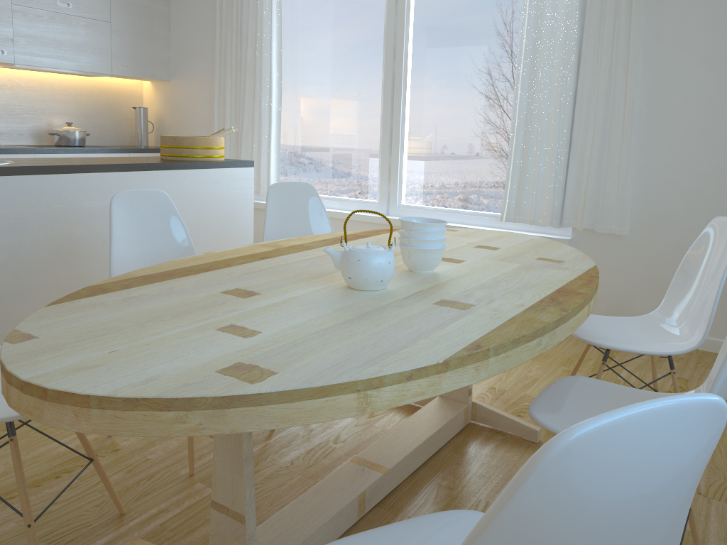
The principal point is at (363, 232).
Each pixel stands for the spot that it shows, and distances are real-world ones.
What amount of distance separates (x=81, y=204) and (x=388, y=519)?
201cm

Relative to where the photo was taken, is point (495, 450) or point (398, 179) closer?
point (495, 450)

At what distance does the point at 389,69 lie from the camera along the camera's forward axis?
4.52 m

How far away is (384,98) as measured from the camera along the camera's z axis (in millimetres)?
4571

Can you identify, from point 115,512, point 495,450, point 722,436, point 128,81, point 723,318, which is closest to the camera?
point 115,512

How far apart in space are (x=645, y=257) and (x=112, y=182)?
295 cm

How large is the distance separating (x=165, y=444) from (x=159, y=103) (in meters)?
4.22

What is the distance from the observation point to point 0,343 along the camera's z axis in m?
2.70

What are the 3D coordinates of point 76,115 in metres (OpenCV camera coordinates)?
(-2.47, -1.01, 5.41)

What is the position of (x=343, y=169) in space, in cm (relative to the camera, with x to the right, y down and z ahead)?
(-16, -49, 488)

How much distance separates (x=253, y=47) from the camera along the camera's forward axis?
5.02 m

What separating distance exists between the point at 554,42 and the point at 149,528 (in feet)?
10.7

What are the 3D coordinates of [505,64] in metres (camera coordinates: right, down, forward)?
(0.92, -1.10, 4.08)

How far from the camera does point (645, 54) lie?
3.54 metres

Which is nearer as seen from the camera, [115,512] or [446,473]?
[115,512]

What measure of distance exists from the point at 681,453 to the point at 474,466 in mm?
1685

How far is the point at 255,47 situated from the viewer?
4.99 metres

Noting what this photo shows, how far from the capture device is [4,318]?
106 inches

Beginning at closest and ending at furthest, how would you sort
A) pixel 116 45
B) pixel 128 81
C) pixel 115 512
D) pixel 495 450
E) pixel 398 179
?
1. pixel 115 512
2. pixel 495 450
3. pixel 398 179
4. pixel 116 45
5. pixel 128 81

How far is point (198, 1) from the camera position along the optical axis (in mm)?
5407

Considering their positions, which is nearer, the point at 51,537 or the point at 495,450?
the point at 51,537

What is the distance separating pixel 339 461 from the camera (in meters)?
2.20

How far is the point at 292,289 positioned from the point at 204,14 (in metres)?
4.40
